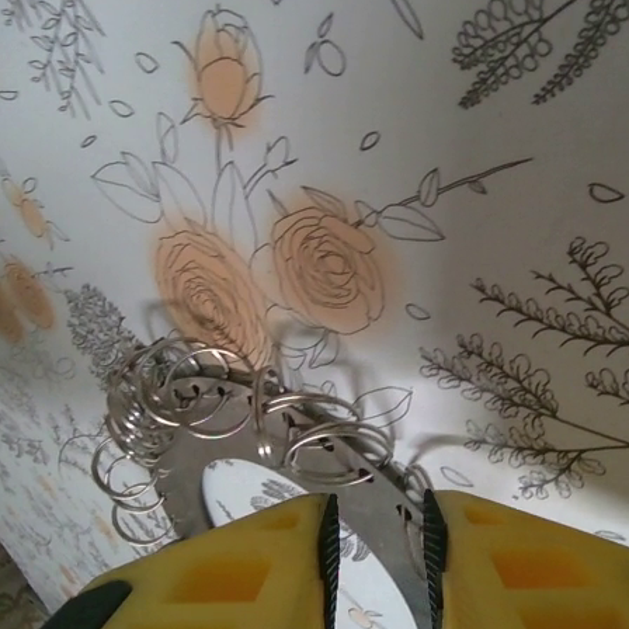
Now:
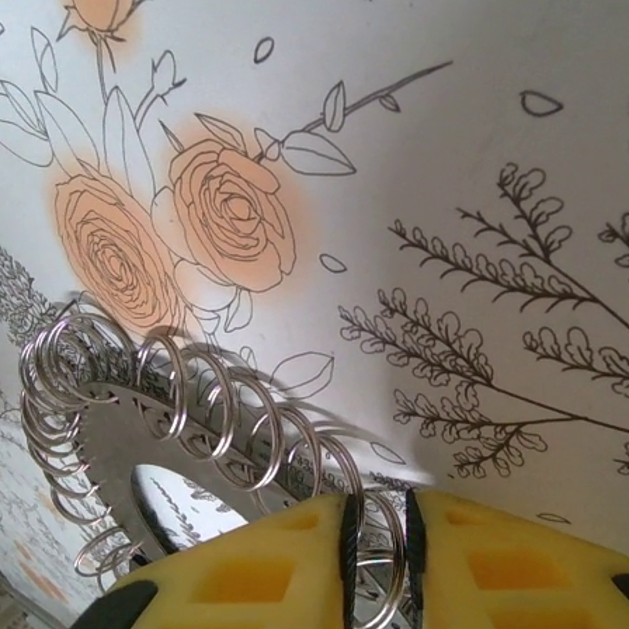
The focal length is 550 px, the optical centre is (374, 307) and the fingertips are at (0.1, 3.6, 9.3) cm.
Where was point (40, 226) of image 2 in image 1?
[138, 272]
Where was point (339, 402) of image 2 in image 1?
[414, 430]
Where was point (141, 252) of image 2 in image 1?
[235, 297]
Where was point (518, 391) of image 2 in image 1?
[580, 421]
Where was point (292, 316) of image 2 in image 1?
[376, 355]
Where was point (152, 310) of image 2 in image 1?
[240, 348]
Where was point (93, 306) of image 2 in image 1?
[181, 343]
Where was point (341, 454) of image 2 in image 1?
[412, 476]
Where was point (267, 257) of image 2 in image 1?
[357, 305]
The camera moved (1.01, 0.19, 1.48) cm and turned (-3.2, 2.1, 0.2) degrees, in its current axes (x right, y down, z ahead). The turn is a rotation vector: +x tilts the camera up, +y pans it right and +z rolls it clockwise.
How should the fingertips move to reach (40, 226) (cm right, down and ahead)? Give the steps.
Match in image 1: (138, 272)
Lens distortion: small
Without the rotation = (138, 272) rotated by (3.2, -2.1, -0.2) degrees = (112, 241)
Parallax in x = 112 - 40 = 72 px
Pixels from centre = 112 - 374 = -262 px
Depth = (focal length · move right - pixels from centre · move ahead) / parallax = (550 · 1.01 - (-262) · 1.48) / 72 = (555.5 - (-387.76)) / 72 = 943.26 / 72 = 13.1 cm
Right of the camera = (x - centre x) · depth / focal length = (40 - 374) · 13.1 / 550 = -8.0 cm
Down from the camera = (y - centre y) · depth / focal length = (226 - 307) · 13.1 / 550 = -1.9 cm
Offset = (right, down, depth) - fingertips = (-8.0, -1.9, 13.1) - (0.1, 3.6, 9.3) = (-8.1, -5.5, 3.8) cm
If I closed now, would that point be between the fingertips? no
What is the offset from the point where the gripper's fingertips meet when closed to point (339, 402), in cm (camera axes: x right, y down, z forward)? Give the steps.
Match in image 1: (414, 430)
Lens distortion: small
Without the rotation = (414, 430) rotated by (3.2, -2.1, -0.2) degrees = (394, 398)
Parallax in x = 394 - 339 = 55 px
Pixels from centre = 394 - 374 = 20 px
Depth = (focal length · move right - pixels from centre · move ahead) / parallax = (550 · 1.01 - 20 · 1.48) / 55 = (555.5 - 29.6) / 55 = 525.9 / 55 = 9.6 cm
Right of the camera = (x - centre x) · depth / focal length = (339 - 374) · 9.6 / 550 = -0.6 cm
Down from the camera = (y - centre y) · depth / focal length = (402 - 307) · 9.6 / 550 = 1.7 cm
Offset = (right, down, depth) - fingertips = (-0.6, 1.7, 9.6) - (0.1, 3.6, 9.3) = (-0.7, -1.9, 0.3) cm
If I closed now, would that point be between the fingertips? maybe
